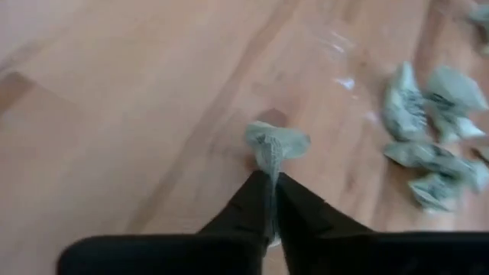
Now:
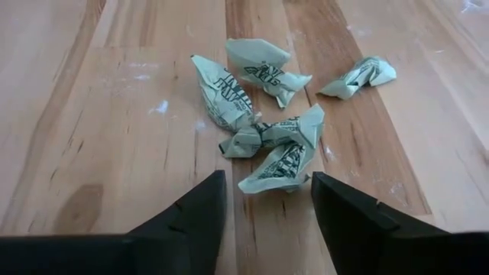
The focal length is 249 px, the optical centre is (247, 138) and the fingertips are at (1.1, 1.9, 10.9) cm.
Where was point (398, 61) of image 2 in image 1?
out of view
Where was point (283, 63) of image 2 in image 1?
[473, 109]
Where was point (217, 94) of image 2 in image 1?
[402, 102]
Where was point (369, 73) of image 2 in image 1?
out of view
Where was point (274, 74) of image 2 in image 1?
[458, 114]
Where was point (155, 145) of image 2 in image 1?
[334, 111]
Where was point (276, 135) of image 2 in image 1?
[452, 166]
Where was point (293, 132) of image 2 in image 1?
[469, 172]
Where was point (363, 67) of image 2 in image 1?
out of view
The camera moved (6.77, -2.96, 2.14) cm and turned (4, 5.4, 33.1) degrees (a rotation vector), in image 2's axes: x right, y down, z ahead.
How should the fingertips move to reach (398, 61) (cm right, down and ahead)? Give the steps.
Same point in image 1: out of view, so can't triangulate
Depth ≈ 15.9 cm
Right of the camera = (x − centre x) × depth / focal length = (398 − 247) × 15.9 / 249 = 9.6 cm
Down from the camera = (y − centre y) × depth / focal length = (61 − 138) × 15.9 / 249 = -4.9 cm
Offset = (right, down, depth) − fingertips = (9.6, -4.9, 15.9) − (1.1, 1.9, 10.9) = (8.5, -6.8, 5.0) cm
Is that point where the fingertips would close? no
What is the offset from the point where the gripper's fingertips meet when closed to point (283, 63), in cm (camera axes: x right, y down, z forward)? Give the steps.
Same point in image 1: (473, 109)
Lens distortion: small
Corrected for the turn = (473, 109) rotated by (-4, -5.4, -33.1) degrees = (389, 25)
Disparity in x = 389 − 283 = 106 px
Pixels from centre = 389 − 247 = 142 px
Depth = (focal length × move right − pixels from centre × move ahead) / disparity = (249 × 6.77 − 142 × 2.14) / 106 = (1685.73 − 303.88) / 106 = 1381.85 / 106 = 13.0 cm
Right of the camera = (x − centre x) × depth / focal length = (283 − 247) × 13.0 / 249 = 1.9 cm
Down from the camera = (y − centre y) × depth / focal length = (63 − 138) × 13.0 / 249 = -3.9 cm
Offset = (right, down, depth) − fingertips = (1.9, -3.9, 13.0) − (1.1, 1.9, 10.9) = (0.8, -5.8, 2.1) cm
Is that point where the fingertips would close? no
